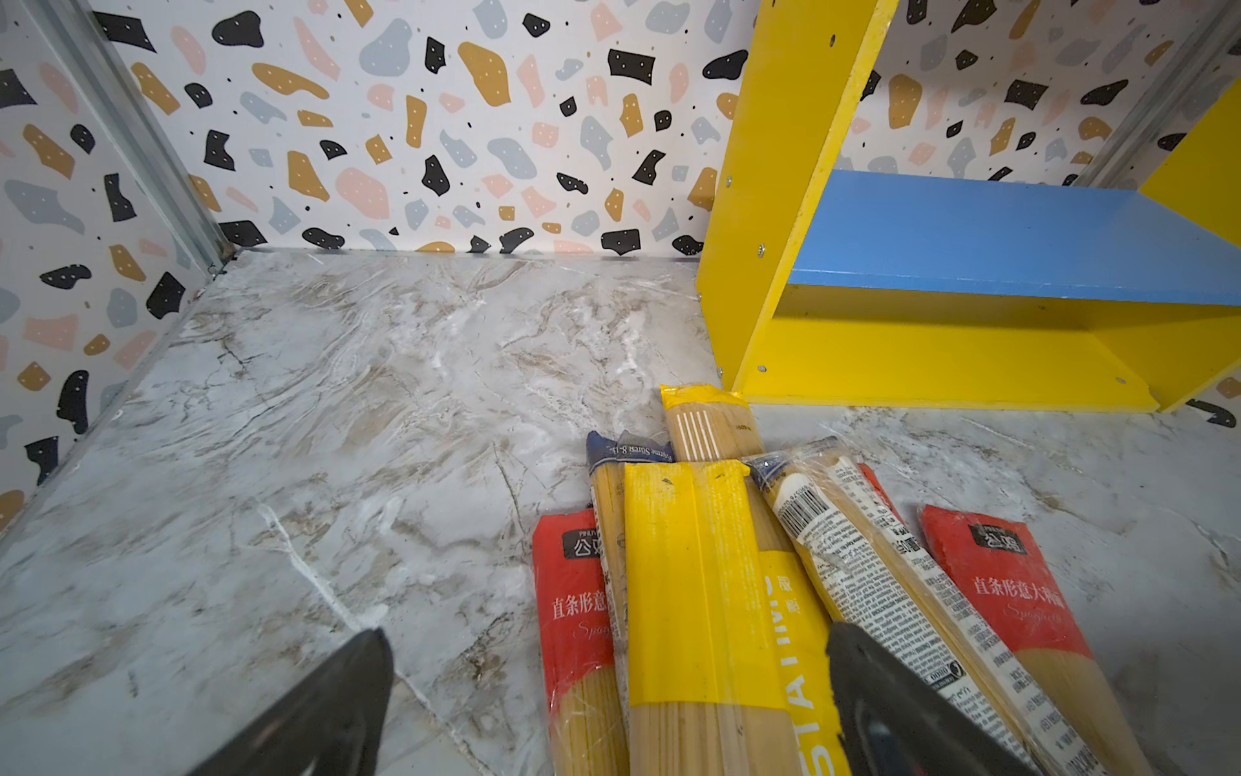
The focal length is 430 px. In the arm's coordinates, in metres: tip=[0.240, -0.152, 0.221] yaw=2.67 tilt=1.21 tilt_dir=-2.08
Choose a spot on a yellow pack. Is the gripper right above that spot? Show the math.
Yellow pack: pixel (692, 571)
Where the gripper would land: (571, 774)
Gap right in the picture ≈ 0.063 m
Gap up in the picture ≈ 0.081 m
Picture right, in the arm's axes = (cos(yaw), sin(yaw)) = (cos(2.67), sin(2.67)) = (-0.891, 0.454)
Picture up, in the arm's axes = (-sin(yaw), cos(yaw)) = (-0.454, -0.891)
Move = gap right × picture right + gap up × picture up = 0.063 × (-0.891, 0.454) + 0.081 × (-0.454, -0.891) = (-0.093, -0.044) m
Target = tip + move = (0.240, -0.152) + (-0.093, -0.044) = (0.147, -0.196) m
Distance to move = √((-0.093)² + (-0.044)²) = 0.103 m
Lined up (within 0.02 m)? 0.103 ≥ 0.02, so no
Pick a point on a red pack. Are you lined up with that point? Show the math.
Red pack: pixel (574, 605)
Where the gripper would land: (571, 774)
Gap right in the picture ≈ -0.004 m
Gap up in the picture ≈ 0.078 m
Picture right, in the arm's axes = (cos(yaw), sin(yaw)) = (cos(2.67), sin(2.67)) = (-0.891, 0.454)
Picture up, in the arm's axes = (-sin(yaw), cos(yaw)) = (-0.454, -0.891)
Move = gap right × picture right + gap up × picture up = -0.004 × (-0.891, 0.454) + 0.078 × (-0.454, -0.891) = (-0.032, -0.071) m
Target = tip + move = (0.240, -0.152) + (-0.032, -0.071) = (0.208, -0.223) m
Distance to move = √((-0.032)² + (-0.071)²) = 0.078 m
Lined up (within 0.02 m)? 0.078 ≥ 0.02, so no
